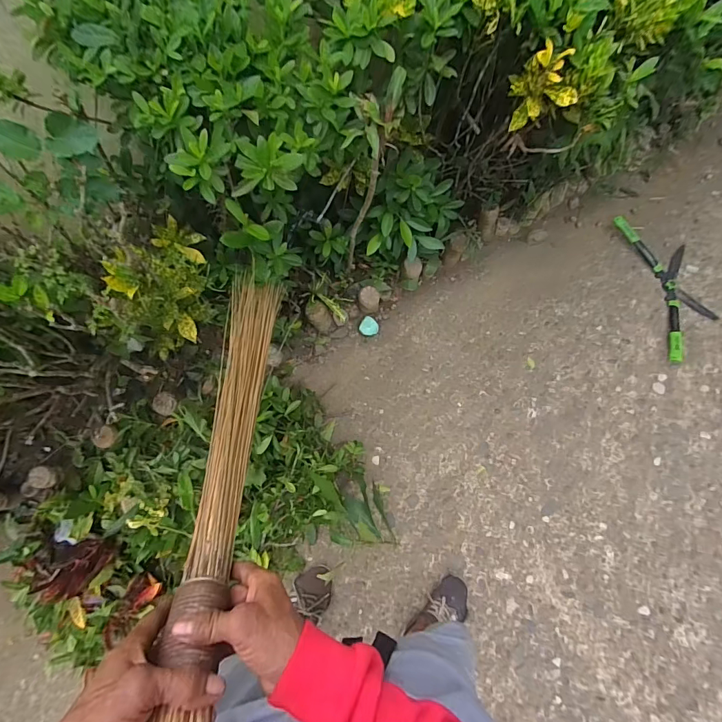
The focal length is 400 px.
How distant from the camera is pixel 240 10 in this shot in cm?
69.2

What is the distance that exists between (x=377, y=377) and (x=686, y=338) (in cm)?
117.2

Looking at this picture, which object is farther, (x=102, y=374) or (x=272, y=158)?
(x=102, y=374)

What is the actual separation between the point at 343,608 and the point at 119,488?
2.501 feet

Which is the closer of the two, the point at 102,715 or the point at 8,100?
the point at 102,715

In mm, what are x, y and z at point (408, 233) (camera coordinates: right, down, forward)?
(148, -402, 1242)

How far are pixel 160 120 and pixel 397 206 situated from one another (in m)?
0.691

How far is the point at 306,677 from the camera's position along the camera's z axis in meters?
0.325

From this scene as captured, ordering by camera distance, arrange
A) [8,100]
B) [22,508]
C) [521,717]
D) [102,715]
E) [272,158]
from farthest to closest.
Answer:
[22,508] → [521,717] → [8,100] → [272,158] → [102,715]

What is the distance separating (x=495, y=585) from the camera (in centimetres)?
122.7

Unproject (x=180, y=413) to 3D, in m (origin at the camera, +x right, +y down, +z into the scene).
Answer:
(-0.523, 0.150, 1.143)

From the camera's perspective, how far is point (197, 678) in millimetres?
310

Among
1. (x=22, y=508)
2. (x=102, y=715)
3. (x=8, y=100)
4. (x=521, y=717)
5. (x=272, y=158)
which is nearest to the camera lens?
(x=102, y=715)

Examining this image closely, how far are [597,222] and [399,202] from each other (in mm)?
977

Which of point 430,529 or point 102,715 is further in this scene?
point 430,529

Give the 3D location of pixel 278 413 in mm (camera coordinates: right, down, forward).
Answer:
(-259, 164, 1245)

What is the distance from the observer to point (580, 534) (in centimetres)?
128.0

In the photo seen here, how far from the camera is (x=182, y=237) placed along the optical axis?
1020 mm

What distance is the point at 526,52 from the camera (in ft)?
2.524

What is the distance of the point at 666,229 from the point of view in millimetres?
1604

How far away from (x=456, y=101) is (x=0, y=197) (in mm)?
988

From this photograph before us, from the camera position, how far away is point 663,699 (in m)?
1.162

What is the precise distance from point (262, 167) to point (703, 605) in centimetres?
174.7
